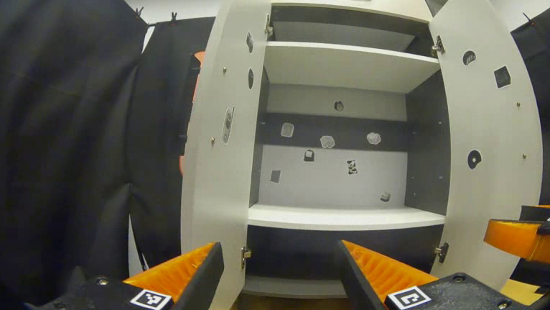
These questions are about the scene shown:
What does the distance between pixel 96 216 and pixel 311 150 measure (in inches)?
34.06

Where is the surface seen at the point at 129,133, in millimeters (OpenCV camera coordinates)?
(-648, -93, 873)

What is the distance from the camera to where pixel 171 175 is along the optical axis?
95.9 centimetres

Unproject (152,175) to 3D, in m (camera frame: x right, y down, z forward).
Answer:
(-0.545, 0.116, 0.922)

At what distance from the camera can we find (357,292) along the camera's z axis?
0.321ft

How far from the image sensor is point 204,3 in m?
1.130

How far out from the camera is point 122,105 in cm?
82.9

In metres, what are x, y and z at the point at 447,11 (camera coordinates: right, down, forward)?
(0.439, -0.394, 0.341)

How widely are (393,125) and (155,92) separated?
41.00 inches

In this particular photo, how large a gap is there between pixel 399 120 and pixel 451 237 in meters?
0.491

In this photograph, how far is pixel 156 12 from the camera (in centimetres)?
110.5

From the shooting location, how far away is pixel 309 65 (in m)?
0.585

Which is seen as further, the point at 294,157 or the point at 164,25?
the point at 164,25

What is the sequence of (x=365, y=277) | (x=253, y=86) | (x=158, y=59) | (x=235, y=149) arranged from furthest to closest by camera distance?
(x=158, y=59)
(x=253, y=86)
(x=235, y=149)
(x=365, y=277)

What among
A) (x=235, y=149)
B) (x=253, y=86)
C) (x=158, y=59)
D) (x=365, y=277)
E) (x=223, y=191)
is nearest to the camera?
(x=365, y=277)

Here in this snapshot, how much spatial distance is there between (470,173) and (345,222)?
0.303 m

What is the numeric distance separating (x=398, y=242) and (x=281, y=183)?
461mm

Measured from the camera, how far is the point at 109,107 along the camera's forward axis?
755mm

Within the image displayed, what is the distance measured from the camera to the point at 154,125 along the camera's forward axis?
956mm

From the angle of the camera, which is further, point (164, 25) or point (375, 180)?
point (164, 25)

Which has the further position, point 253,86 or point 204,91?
point 253,86

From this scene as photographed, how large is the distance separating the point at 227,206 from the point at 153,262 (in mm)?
849

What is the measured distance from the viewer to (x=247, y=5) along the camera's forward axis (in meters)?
0.307
